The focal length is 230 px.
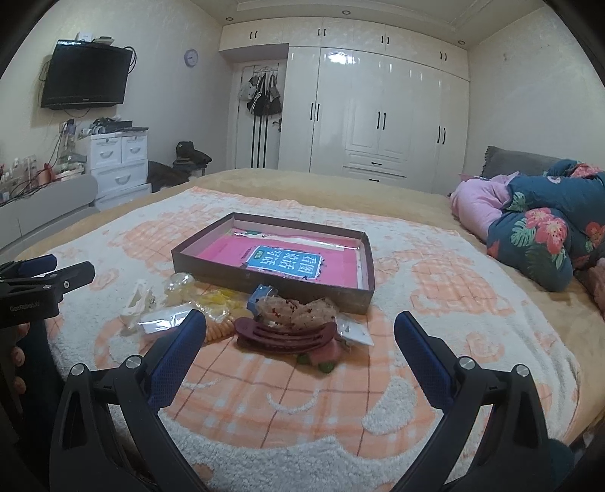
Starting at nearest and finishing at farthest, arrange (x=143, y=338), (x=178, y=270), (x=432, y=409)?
1. (x=432, y=409)
2. (x=143, y=338)
3. (x=178, y=270)

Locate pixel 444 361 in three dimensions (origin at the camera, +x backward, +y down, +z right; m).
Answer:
(-0.064, 0.041, 0.052)

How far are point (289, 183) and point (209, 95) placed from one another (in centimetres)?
234.7

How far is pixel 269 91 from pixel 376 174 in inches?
76.44

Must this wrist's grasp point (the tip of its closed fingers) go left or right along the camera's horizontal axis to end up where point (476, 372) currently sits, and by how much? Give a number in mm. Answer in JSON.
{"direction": "right", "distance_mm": 58}

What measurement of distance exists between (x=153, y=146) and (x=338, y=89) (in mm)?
2159

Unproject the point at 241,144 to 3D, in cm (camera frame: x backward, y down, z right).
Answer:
(-324.1, -160.3, -90.9)

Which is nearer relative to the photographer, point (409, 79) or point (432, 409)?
point (432, 409)

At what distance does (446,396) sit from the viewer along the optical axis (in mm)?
54

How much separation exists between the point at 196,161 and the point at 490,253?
2582 mm

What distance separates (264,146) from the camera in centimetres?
318.6

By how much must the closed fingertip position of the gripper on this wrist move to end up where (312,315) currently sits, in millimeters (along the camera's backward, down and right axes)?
(-92, 28, 11)

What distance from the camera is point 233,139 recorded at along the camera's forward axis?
321.7cm

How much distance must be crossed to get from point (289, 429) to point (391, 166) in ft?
9.398

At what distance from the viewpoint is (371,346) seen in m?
0.235

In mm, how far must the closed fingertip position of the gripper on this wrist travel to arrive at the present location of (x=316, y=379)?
105

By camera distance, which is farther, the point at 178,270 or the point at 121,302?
the point at 178,270

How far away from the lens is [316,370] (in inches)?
7.90

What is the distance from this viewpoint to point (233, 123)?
10.198ft

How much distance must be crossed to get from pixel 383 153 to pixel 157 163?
94.73 inches

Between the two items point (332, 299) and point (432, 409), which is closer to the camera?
point (432, 409)

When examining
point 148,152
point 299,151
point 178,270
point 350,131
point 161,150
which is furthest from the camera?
point 299,151

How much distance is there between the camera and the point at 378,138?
2.428 metres

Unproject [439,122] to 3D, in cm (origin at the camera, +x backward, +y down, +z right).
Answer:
(-216.7, -155.3, 171.6)

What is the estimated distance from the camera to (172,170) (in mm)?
1653

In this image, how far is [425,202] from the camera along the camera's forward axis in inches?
49.09

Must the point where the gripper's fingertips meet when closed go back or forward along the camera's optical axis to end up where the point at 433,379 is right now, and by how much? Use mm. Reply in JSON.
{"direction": "back", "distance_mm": 65}
